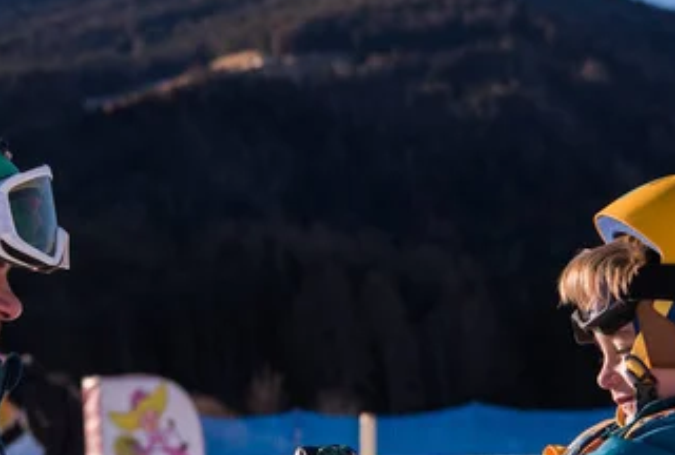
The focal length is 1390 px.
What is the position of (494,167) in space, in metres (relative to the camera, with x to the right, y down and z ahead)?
(5.03, -1.92, 44.98)

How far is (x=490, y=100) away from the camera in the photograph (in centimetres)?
4909

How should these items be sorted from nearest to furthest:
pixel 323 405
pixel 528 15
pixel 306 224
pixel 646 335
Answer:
pixel 646 335 < pixel 323 405 < pixel 306 224 < pixel 528 15

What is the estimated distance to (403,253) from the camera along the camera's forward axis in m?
38.8

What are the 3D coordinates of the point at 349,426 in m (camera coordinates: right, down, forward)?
(0.14, 2.34, 16.25)

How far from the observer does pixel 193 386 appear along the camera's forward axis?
1318 inches

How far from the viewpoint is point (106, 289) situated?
1407 inches

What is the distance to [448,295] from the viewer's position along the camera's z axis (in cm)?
3677

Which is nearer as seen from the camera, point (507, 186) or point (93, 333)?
point (93, 333)

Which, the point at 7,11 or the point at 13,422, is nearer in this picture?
the point at 13,422

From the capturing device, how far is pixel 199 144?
44.5 metres

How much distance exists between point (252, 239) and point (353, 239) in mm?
2871

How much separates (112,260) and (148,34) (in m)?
26.6

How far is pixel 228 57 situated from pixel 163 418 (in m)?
47.0

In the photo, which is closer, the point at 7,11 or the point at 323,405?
the point at 323,405

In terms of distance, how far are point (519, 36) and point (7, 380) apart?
55.6 m

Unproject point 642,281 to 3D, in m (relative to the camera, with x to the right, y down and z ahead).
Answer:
(0.54, 0.10, 2.49)

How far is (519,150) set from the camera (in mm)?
45760

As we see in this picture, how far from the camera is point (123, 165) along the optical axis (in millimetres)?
42727

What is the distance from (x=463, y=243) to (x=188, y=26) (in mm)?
26090

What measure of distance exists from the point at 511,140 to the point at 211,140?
390 inches

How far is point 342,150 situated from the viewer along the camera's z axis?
148 feet

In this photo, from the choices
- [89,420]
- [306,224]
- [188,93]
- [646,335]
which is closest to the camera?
[646,335]
